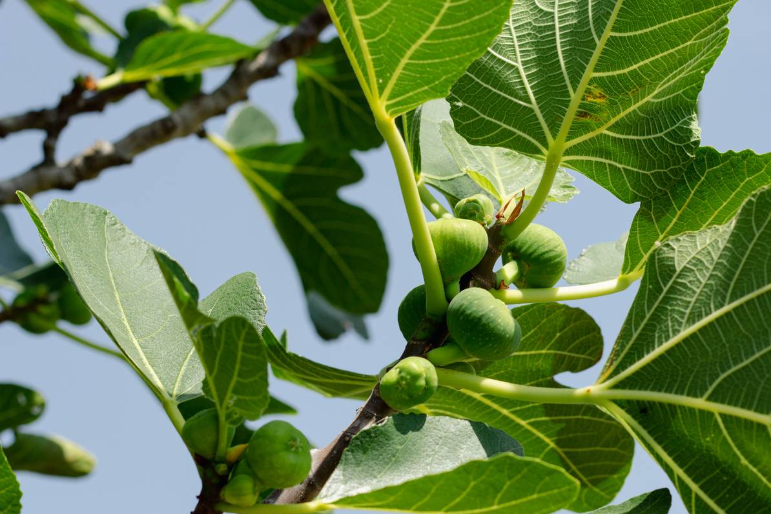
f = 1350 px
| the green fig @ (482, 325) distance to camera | 496 mm. |
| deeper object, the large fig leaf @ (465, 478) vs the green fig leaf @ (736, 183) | The green fig leaf. |
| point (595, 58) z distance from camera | 552 mm. |
